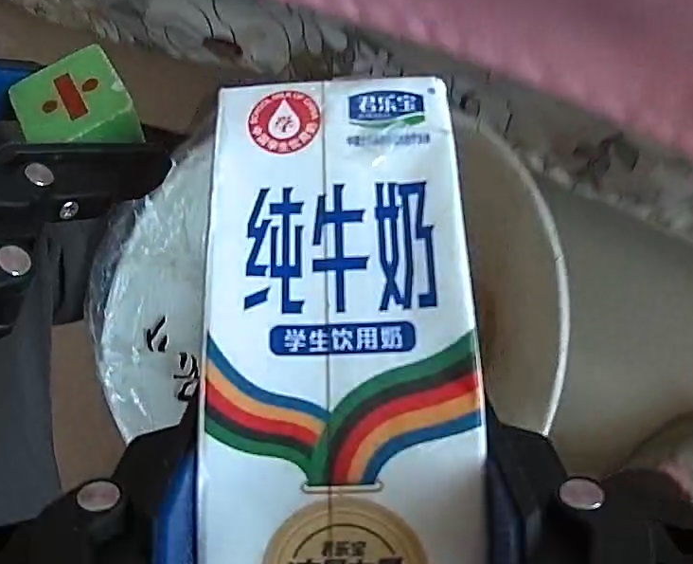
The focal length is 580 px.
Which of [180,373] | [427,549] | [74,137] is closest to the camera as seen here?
[427,549]

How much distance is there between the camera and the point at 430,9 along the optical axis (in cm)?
17.1

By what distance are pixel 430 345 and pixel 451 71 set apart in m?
0.20

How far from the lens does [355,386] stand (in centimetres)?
9.5

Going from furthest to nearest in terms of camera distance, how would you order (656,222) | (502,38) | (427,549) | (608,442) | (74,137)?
(608,442)
(656,222)
(502,38)
(74,137)
(427,549)

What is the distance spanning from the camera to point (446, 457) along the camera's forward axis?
0.09 m

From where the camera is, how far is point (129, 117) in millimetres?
136

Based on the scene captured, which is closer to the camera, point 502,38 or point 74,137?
point 74,137

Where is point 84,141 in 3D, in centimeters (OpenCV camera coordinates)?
(-6.5, -3.4, 13.2)

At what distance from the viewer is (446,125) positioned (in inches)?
4.31

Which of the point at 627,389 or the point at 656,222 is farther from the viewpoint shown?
the point at 627,389

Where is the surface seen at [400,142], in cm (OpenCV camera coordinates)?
(1.0, -2.6, 10.9)

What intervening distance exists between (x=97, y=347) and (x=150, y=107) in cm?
39.2

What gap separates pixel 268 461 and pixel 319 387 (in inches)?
0.59

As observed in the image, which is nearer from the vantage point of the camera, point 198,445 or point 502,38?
point 198,445

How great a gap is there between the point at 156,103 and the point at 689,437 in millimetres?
646

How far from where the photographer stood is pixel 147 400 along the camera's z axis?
0.32 metres

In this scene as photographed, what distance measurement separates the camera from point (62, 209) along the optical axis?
0.401 ft

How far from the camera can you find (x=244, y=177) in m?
0.11

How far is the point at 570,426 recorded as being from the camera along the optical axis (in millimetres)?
522

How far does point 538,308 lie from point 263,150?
0.669 ft

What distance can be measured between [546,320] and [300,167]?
7.62 inches

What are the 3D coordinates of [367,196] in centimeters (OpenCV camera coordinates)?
(0.4, -1.6, 10.6)
